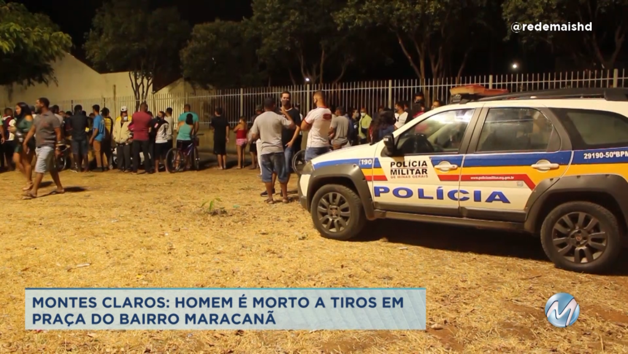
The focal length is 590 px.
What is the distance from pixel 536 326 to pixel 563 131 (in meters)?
2.06

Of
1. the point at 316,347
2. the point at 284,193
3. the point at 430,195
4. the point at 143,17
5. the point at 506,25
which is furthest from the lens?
the point at 143,17

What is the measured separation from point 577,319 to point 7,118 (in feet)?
48.9

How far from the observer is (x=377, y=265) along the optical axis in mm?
5902

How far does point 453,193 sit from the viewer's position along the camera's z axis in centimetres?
614

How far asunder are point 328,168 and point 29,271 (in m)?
3.33

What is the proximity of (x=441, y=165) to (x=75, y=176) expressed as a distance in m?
10.7

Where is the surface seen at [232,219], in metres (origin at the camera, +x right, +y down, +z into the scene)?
(-1.13, 0.59, 8.27)

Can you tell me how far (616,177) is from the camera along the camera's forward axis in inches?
207

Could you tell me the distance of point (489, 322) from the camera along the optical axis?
4.48 metres

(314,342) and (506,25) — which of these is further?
(506,25)

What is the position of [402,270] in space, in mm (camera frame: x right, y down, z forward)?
(859, 907, 5742)

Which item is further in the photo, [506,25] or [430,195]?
[506,25]

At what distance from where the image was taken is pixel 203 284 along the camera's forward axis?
5.32 meters

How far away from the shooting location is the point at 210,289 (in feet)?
16.6

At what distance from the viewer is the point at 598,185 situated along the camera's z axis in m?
5.30

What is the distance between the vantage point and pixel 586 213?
5.44 meters

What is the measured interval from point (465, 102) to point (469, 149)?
24.4 inches

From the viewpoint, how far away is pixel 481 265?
19.4ft

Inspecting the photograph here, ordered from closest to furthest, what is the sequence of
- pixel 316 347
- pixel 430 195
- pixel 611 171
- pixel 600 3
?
pixel 316 347 < pixel 611 171 < pixel 430 195 < pixel 600 3

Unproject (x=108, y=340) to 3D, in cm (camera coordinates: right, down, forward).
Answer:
(-144, 115, 416)

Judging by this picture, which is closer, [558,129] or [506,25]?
[558,129]

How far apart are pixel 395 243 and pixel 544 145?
2029 millimetres
